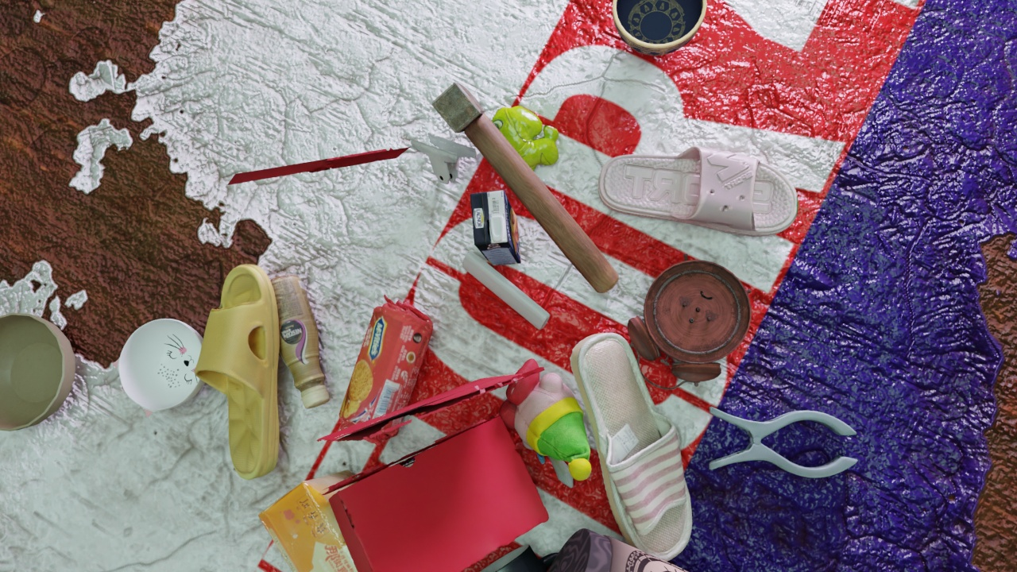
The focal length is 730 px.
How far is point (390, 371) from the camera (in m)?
0.847
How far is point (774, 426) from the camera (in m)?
0.827
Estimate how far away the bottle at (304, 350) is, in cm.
91.4
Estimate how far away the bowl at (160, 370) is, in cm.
93.5
